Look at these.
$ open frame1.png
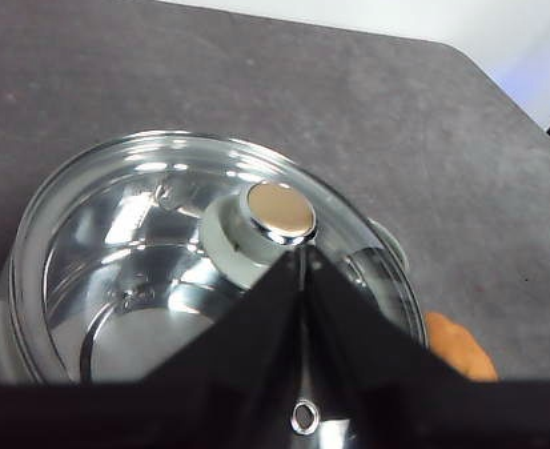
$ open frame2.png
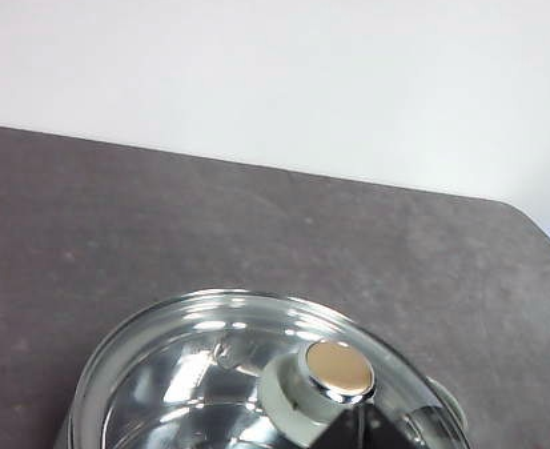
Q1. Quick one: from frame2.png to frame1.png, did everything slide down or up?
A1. up

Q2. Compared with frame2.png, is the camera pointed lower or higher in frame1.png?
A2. lower

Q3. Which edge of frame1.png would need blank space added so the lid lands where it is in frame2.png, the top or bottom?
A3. top

